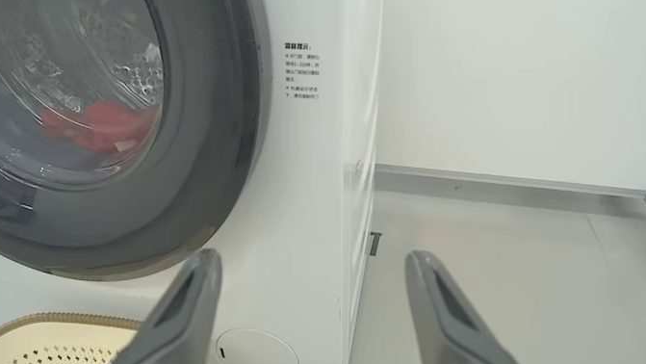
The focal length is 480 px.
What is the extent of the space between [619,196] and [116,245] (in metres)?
1.04

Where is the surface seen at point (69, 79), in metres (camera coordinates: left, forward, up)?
(0.259, 0.484, 0.105)

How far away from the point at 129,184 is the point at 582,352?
0.64m

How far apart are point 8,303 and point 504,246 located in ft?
2.67

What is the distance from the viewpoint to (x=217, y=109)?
0.38 meters

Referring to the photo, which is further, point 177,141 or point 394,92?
point 394,92

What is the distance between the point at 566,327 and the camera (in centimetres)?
69.5

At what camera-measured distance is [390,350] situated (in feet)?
2.14

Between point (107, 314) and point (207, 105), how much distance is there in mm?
311

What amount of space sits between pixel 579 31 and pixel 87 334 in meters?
0.88

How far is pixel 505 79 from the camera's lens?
901 mm

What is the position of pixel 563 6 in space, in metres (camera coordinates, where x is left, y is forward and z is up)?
(-0.391, 0.840, 0.284)

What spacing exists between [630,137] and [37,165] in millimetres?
952

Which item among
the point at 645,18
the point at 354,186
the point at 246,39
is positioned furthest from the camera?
the point at 645,18

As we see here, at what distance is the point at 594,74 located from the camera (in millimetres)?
872

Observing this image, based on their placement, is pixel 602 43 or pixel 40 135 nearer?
pixel 40 135

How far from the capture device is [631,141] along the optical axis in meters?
0.90

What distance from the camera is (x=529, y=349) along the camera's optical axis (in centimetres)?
66.0

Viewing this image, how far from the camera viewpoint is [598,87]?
87.8 cm

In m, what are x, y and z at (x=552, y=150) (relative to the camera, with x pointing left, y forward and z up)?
(-0.430, 0.935, 0.057)

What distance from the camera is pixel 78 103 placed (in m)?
0.49

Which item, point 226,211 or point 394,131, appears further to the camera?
point 394,131

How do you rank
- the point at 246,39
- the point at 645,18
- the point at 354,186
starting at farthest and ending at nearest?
the point at 645,18, the point at 354,186, the point at 246,39
